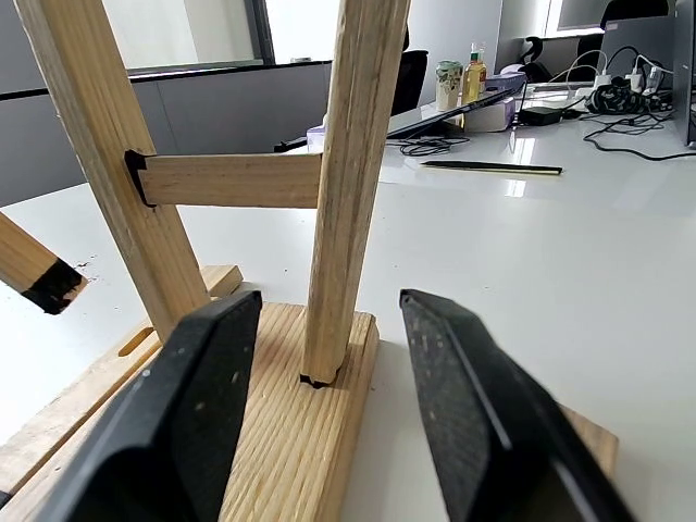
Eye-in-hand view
Relative to the camera, the spot at pixel (447, 226) sits at a depth of 38.3cm.
The depth of the spot at pixel (257, 296) is 9.7cm.
From the viewpoint of this photo, the spot at pixel (500, 303) is 25.8cm away.
Straight-line distance, the spot at pixel (641, 307) to the spot at pixel (200, 188): 30.6cm.
From the viewpoint of this photo, the spot at pixel (501, 126) is 76.7cm away.
The distance from the camera to the spot at pixel (641, 307) is 24.0cm.
The spot at pixel (200, 188) lies at roughly 16.4cm from the camera.
The photo places the spot at pixel (487, 303) at a depth of 26.0cm.
